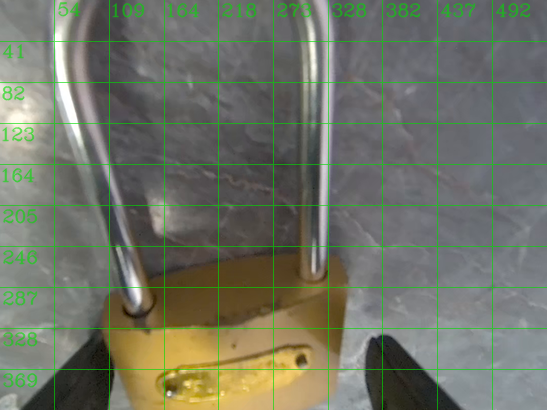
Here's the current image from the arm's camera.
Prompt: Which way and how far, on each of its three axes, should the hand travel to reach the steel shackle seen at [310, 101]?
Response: Right by 16 millimeters, up by 68 millimeters, forward by 4 millimeters.

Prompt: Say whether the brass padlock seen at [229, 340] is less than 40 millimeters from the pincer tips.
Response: Yes.

